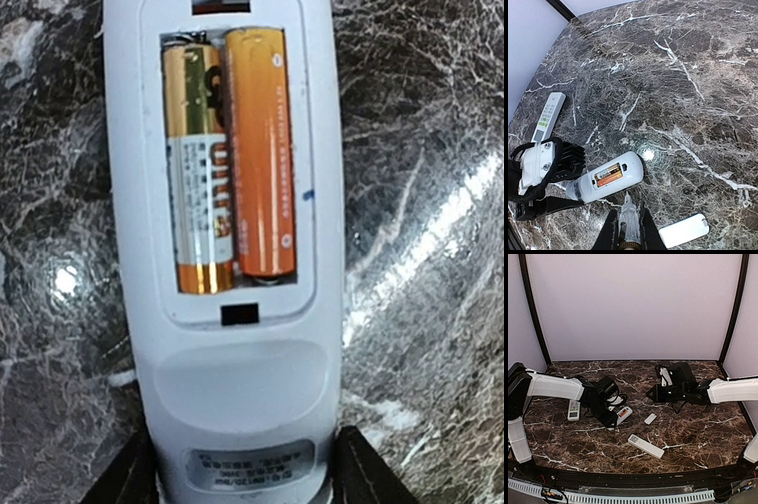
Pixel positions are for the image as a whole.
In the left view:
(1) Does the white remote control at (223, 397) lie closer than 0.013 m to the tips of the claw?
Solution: no
